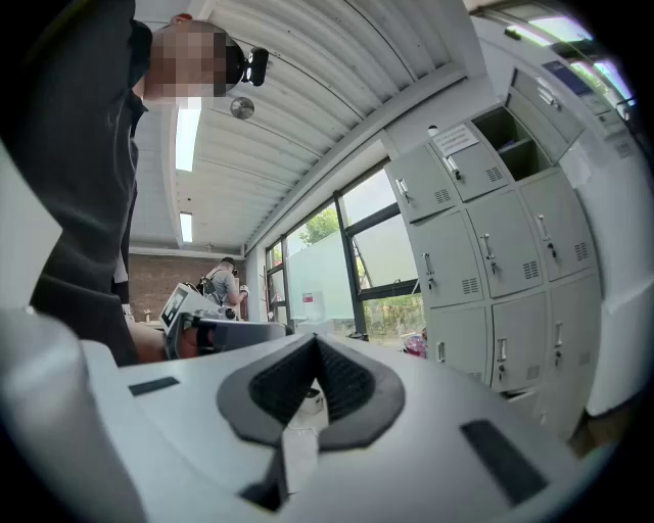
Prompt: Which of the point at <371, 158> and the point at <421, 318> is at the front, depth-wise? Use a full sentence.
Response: Of the two, the point at <371, 158> and the point at <421, 318>, the one nearest the camera is the point at <421, 318>.

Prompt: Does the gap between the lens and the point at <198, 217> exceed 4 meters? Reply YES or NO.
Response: NO.

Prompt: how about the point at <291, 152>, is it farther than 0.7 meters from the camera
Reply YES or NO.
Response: YES.

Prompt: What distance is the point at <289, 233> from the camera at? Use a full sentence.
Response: Relative to the camera, the point at <289, 233> sits at a depth of 3.29 meters.

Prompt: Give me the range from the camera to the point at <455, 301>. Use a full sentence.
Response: The camera is separated from the point at <455, 301> by 0.59 meters.

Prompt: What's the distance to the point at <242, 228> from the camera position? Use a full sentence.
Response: The camera is separated from the point at <242, 228> by 3.33 meters.

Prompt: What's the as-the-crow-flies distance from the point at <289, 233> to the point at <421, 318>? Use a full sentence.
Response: distance from the point at <289, 233> to the point at <421, 318> is roughly 2.84 meters

